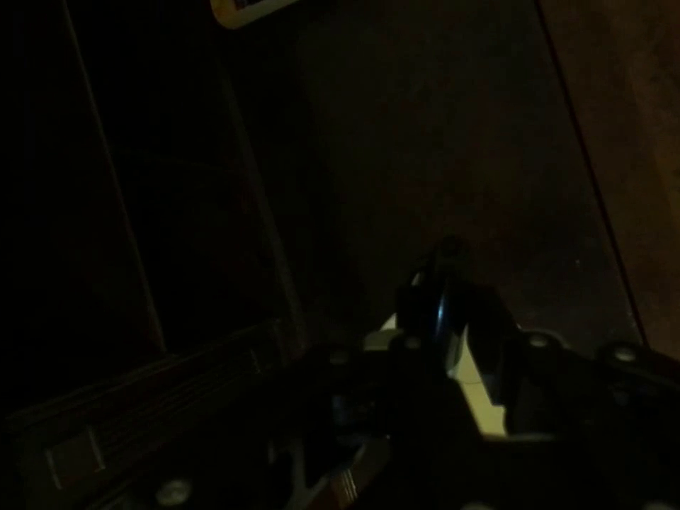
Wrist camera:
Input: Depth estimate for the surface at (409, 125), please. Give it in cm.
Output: About 36.6 cm.
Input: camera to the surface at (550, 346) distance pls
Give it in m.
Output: That's 0.117 m.
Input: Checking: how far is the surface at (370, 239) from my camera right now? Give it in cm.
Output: Roughly 37.9 cm from the viewpoint.
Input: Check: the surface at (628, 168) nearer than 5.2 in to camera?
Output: no
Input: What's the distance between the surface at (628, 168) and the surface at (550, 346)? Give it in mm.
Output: Estimated: 264 mm.
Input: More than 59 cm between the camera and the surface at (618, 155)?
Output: no
